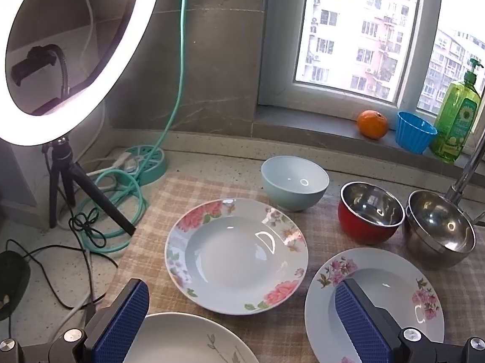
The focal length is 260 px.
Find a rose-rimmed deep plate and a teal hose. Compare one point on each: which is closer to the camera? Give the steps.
Rose-rimmed deep plate: at (236, 257), depth ≈ 34.5 cm
Teal hose: at (118, 193), depth ≈ 47.0 cm
Comparison: 34.5 < 47.0
Answer: rose-rimmed deep plate
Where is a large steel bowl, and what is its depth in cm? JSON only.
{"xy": [435, 213], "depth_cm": 36.5}
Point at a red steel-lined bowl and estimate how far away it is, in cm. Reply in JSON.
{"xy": [363, 208], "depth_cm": 40.2}
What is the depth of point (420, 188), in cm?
55.3
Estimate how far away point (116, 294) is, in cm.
28.7
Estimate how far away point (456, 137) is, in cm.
46.6
